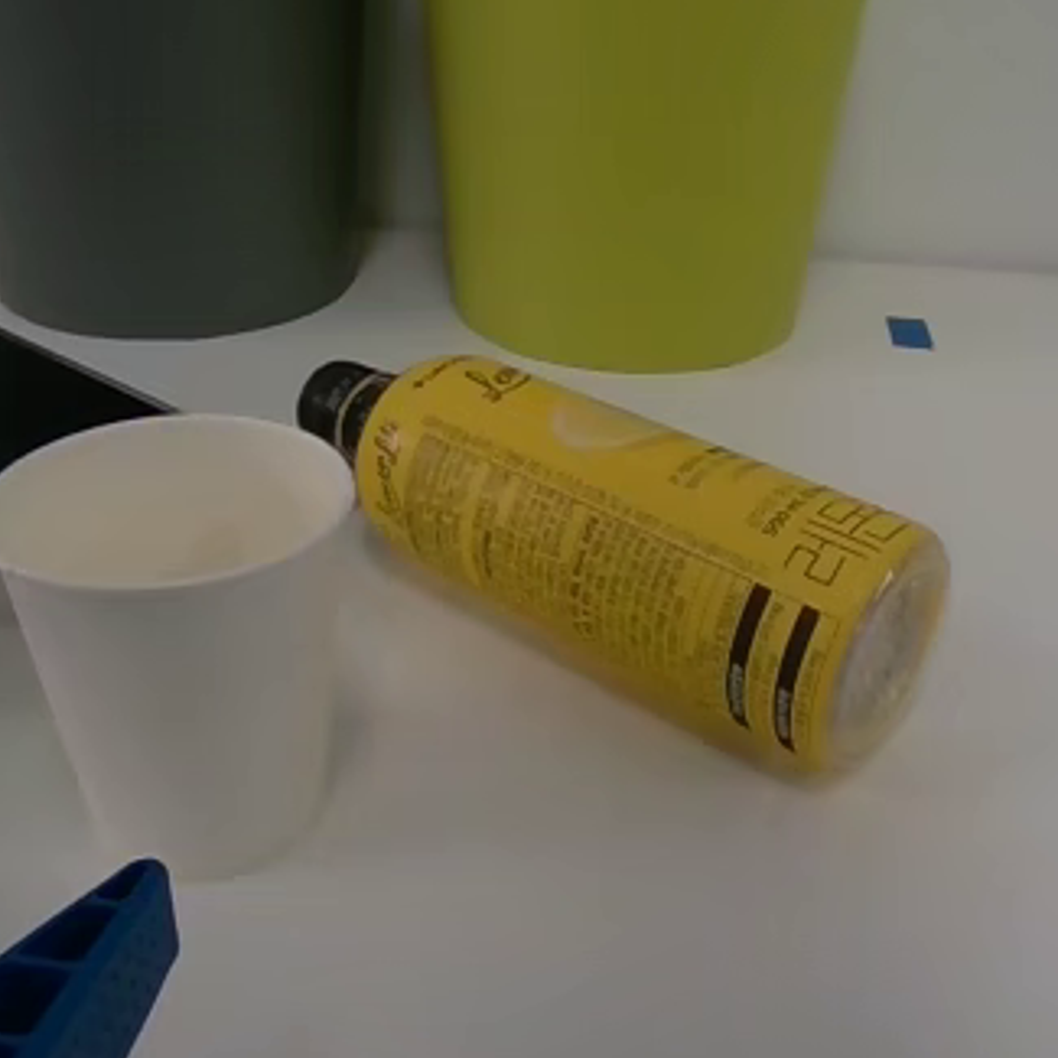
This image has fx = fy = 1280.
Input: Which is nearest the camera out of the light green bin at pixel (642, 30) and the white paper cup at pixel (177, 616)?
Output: the white paper cup
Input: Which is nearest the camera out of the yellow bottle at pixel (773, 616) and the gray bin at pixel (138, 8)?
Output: the yellow bottle
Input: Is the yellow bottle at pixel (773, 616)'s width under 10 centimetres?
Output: yes
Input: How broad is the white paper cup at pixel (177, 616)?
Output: about 6.0 centimetres
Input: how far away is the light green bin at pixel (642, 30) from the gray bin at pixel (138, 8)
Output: about 18.1 centimetres
